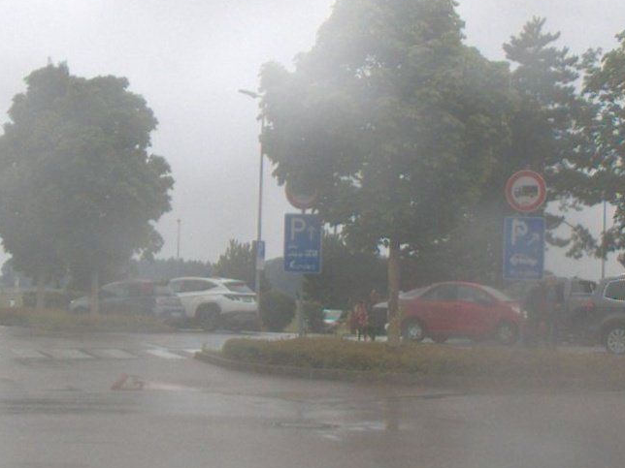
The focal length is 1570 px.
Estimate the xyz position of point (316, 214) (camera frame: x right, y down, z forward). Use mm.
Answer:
(60, -296, 24953)

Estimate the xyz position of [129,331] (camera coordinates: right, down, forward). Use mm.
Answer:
(-5013, 2554, 42675)

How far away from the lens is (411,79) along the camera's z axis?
23876 mm

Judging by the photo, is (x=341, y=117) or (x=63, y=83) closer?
(x=341, y=117)

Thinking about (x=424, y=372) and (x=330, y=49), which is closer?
(x=424, y=372)

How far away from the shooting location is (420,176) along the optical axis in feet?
78.8

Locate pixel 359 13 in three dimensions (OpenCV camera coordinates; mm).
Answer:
(701, -3176, 23775)

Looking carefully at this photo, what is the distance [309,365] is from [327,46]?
16.7 feet

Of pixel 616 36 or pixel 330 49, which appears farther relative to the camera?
pixel 616 36

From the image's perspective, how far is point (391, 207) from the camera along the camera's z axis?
2366 centimetres

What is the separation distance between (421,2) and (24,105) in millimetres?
31035

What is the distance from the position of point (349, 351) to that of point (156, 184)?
2177cm

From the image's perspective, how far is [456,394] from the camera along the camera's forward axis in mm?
22330

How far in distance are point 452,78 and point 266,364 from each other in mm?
4971

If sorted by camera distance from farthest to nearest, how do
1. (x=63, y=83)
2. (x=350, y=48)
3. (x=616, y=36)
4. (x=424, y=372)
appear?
(x=616, y=36)
(x=63, y=83)
(x=350, y=48)
(x=424, y=372)

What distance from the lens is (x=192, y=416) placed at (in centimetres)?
1665

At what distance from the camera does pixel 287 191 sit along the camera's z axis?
24.7 meters

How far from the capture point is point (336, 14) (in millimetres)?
25178

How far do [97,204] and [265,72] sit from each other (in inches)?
746

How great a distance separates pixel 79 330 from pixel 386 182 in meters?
17.7

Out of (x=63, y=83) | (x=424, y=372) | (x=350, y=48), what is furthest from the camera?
(x=63, y=83)

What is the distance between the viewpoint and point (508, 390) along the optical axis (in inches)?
884

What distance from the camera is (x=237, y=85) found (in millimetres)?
24732
